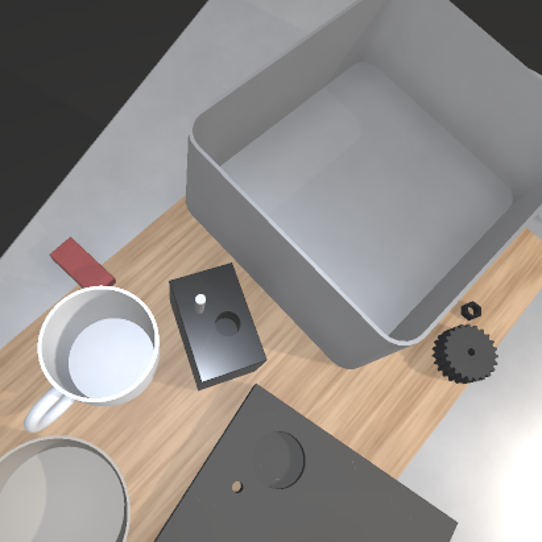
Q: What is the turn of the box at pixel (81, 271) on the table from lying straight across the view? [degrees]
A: 41°
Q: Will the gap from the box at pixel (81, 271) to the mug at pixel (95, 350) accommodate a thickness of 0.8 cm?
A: yes
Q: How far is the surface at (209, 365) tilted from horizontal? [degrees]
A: 0°
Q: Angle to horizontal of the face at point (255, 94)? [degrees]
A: 90°
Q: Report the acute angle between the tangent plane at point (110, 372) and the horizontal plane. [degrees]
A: 0°
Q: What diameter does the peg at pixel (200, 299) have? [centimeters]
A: 0.8 cm
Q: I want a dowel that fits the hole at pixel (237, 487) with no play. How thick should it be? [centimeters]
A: 0.9 cm
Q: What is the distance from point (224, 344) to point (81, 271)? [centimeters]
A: 15.2 cm
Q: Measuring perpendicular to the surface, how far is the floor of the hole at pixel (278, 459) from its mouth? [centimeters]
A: 0.8 cm
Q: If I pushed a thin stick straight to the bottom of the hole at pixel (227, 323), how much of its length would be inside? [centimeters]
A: 2.4 cm
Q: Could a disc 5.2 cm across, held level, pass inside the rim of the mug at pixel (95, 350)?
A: yes
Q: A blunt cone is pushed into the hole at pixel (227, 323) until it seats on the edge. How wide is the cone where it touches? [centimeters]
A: 2.0 cm
